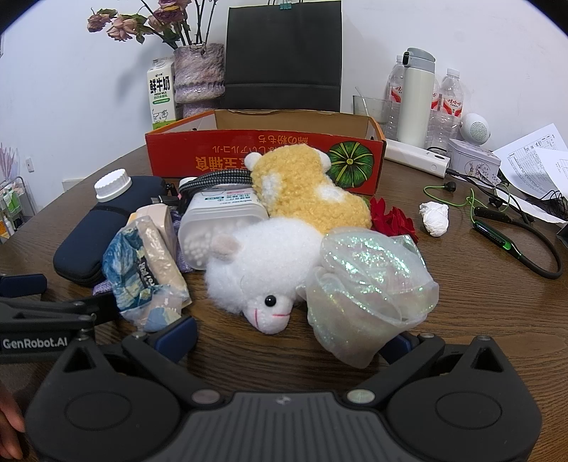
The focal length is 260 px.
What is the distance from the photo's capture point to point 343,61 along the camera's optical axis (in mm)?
498

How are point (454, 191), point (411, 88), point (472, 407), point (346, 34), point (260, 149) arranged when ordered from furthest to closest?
point (346, 34)
point (411, 88)
point (454, 191)
point (260, 149)
point (472, 407)

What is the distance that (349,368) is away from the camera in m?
0.136

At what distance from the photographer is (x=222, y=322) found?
0.531 ft

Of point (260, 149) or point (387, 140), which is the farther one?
point (387, 140)

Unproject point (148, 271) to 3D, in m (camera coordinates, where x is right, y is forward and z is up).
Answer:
(-0.087, 0.153, -0.010)

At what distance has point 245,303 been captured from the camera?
143 mm

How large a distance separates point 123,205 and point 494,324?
0.331 meters

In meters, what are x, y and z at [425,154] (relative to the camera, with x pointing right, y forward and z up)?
(0.252, 0.400, 0.182)

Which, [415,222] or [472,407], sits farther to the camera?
[415,222]

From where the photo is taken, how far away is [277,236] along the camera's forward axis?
0.482 feet

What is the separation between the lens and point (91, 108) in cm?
67.7

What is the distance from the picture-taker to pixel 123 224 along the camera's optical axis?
7.76 inches

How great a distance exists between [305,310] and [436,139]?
0.593m

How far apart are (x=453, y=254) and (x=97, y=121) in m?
1.118

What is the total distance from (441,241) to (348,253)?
7.47 inches

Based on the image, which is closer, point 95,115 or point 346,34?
point 346,34

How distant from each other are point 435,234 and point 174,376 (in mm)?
257

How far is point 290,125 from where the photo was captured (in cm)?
46.6

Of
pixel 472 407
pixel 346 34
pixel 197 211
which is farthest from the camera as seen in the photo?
pixel 346 34

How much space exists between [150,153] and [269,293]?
0.311 metres

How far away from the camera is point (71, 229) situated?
25.8 centimetres

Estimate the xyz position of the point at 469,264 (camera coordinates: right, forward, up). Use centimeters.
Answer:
(17.6, 20.7, -0.8)
